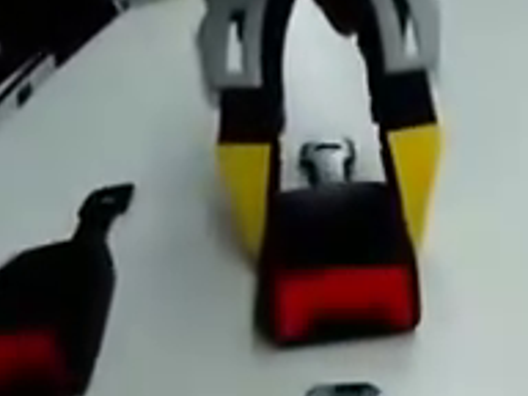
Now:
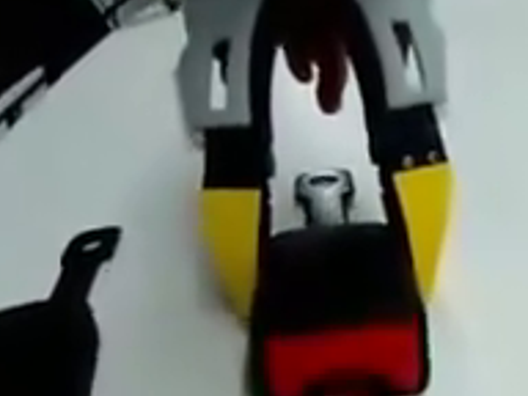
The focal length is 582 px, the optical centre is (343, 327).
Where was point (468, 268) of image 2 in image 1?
[456, 217]
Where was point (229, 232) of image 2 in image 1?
[241, 182]
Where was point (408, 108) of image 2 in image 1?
[404, 73]
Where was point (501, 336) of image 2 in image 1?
[484, 274]
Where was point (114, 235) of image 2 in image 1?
[128, 191]
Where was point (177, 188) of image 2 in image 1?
[190, 148]
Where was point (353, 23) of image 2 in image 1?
out of view
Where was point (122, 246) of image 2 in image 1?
[135, 201]
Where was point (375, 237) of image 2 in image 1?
[373, 194]
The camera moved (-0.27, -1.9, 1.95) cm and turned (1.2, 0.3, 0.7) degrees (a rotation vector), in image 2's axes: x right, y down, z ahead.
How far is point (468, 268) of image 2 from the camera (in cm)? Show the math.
Match in image 1: (456, 217)
Lens distortion: small
Without the rotation = (456, 217) rotated by (-1.2, -0.3, -0.7) degrees = (451, 228)
Shift in y = 228 - 268 = -40 px
Pixels from centre = 228 - 327 = -99 px
Depth = (focal length * move down - pixels from centre * move ahead) / shift = (582 * (-1.9) - (-99) * 1.95) / (-40) = (-1105.8 - (-193.05)) / (-40) = -912.75 / (-40) = 22.8 cm
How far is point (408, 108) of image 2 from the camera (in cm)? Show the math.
Match in image 1: (404, 73)
Lens distortion: too large to triangulate
Estimated depth ≈ 18.7 cm
